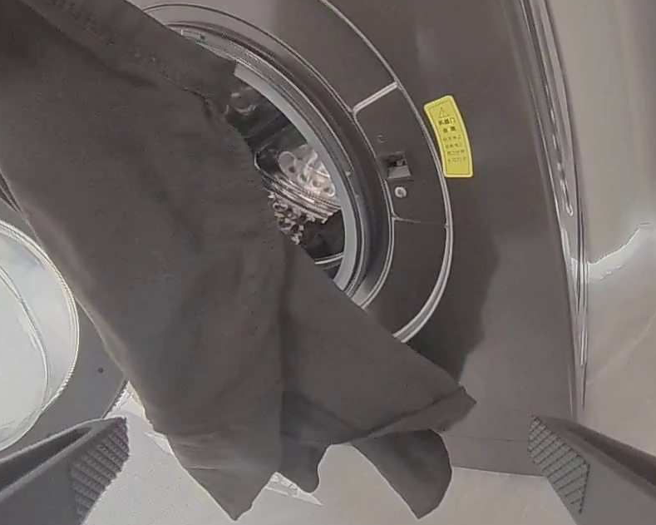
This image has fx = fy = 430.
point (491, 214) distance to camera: 27 centimetres
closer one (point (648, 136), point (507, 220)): Point (507, 220)
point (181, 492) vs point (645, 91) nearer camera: Point (645, 91)
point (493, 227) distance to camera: 28 centimetres
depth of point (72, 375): 51 centimetres
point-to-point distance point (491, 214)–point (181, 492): 71 centimetres
